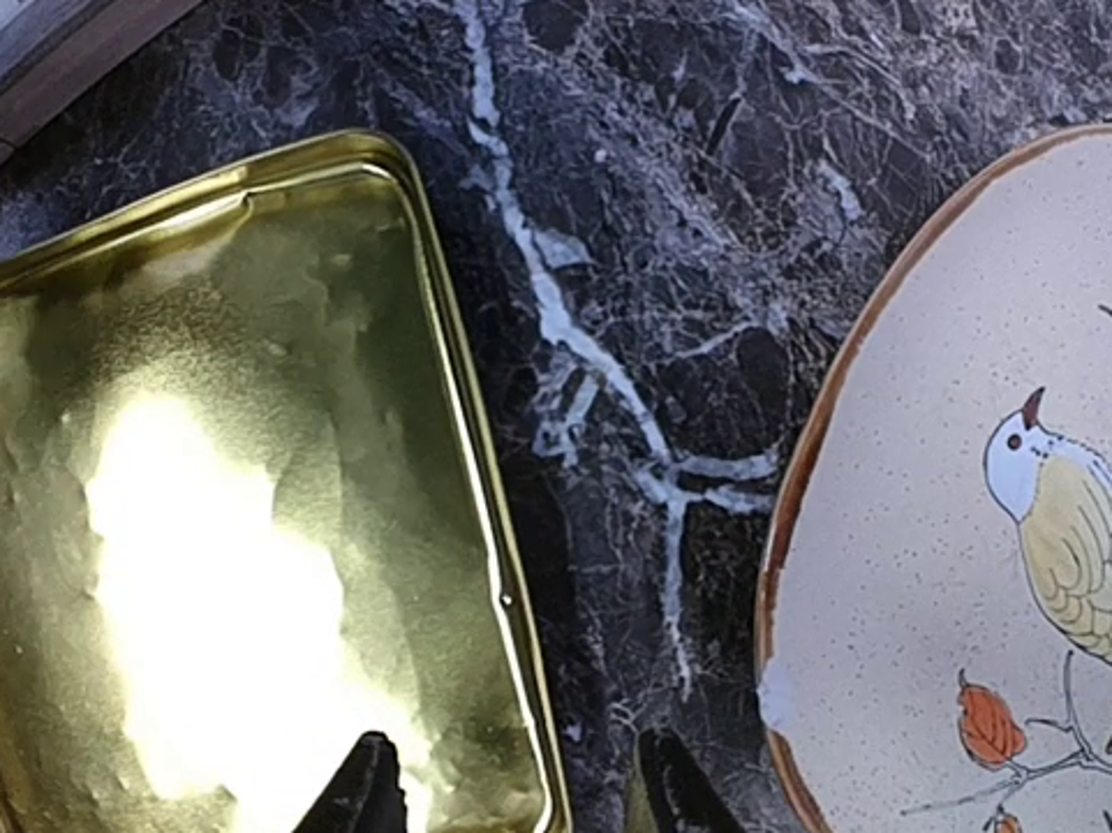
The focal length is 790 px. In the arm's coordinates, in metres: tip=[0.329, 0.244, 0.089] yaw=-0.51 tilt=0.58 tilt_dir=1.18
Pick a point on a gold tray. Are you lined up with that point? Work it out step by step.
Gold tray: at (202, 537)
Where the gripper would land: (543, 643)
Gap right in the image ≈ -0.081 m
Gap up in the image ≈ 0.021 m
Image right, in the arm's axes = (cos(yaw), sin(yaw)) = (cos(-0.51), sin(-0.51)) = (0.873, -0.488)
Image up, in the arm's axes = (-sin(yaw), cos(yaw)) = (0.488, 0.873)
Move = gap right × image right + gap up × image up = -0.081 × (0.873, -0.488) + 0.021 × (0.488, 0.873) = (-0.060, 0.058) m
Goal = tip + move = (0.329, 0.244) + (-0.060, 0.058) = (0.269, 0.302) m
Distance to move = √((-0.060)² + 0.058²) = 0.083 m
Lined up (within 0.02 m)? 0.083 ≥ 0.02, so no
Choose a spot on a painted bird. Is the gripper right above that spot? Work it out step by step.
Painted bird: at (1092, 547)
Where the gripper would land: (543, 643)
Gap right in the image ≈ 0.130 m
Gap up in the image ≈ 0.016 m
Image right, in the arm's axes = (cos(yaw), sin(yaw)) = (cos(-0.51), sin(-0.51)) = (0.873, -0.488)
Image up, in the arm's axes = (-sin(yaw), cos(yaw)) = (0.488, 0.873)
Move = gap right × image right + gap up × image up = 0.130 × (0.873, -0.488) + 0.016 × (0.488, 0.873) = (0.121, -0.049) m
Goal = tip + move = (0.329, 0.244) + (0.121, -0.049) = (0.450, 0.195) m
Distance to move = √(0.121² + (-0.049)²) = 0.131 m
Lined up (within 0.02 m)? 0.131 ≥ 0.02, so no
